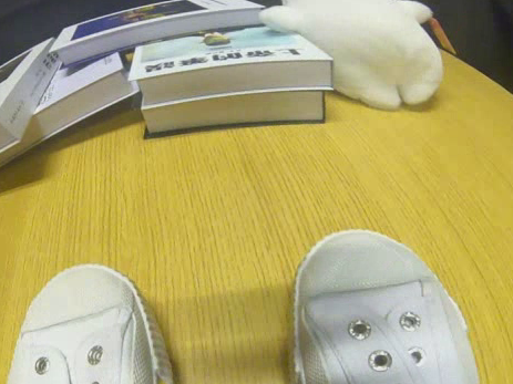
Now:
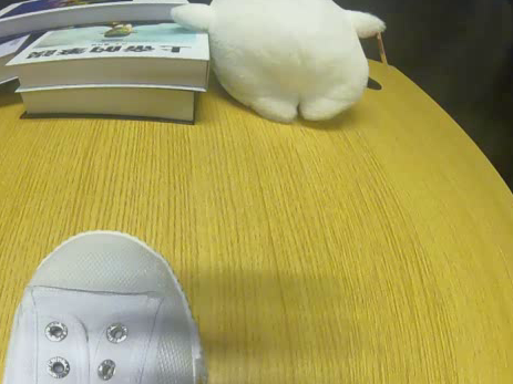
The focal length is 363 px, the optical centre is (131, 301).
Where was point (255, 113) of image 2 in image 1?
[366, 105]
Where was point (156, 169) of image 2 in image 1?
[323, 169]
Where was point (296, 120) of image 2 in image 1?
[401, 106]
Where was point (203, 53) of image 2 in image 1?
[319, 53]
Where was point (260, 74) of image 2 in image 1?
[364, 68]
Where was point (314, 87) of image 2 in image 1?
[410, 75]
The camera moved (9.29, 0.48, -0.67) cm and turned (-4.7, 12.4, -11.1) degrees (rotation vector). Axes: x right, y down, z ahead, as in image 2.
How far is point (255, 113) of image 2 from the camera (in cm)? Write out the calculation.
In image 1: (366, 105)
Lens distortion: too large to triangulate
Estimated depth: about 27.7 cm
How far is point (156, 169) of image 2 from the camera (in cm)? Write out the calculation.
In image 1: (323, 169)
Lens distortion: too large to triangulate
Estimated depth: about 24.9 cm
